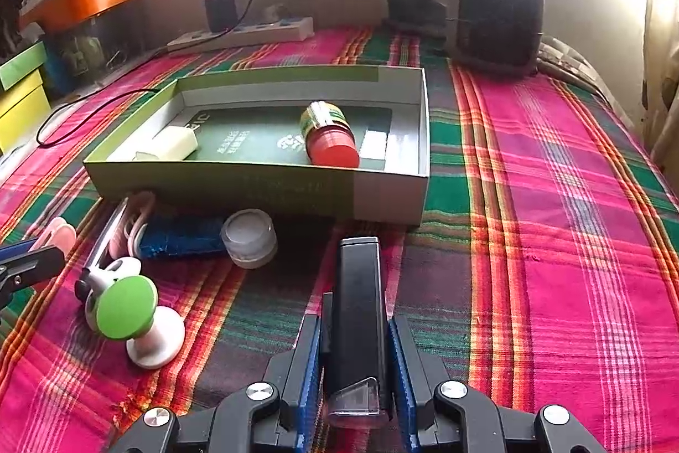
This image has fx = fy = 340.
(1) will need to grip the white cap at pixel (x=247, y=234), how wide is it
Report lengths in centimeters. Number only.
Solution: 2.6
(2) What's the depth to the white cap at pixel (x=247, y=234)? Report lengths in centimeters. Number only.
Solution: 16.3
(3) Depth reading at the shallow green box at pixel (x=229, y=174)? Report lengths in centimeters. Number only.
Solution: 17.7
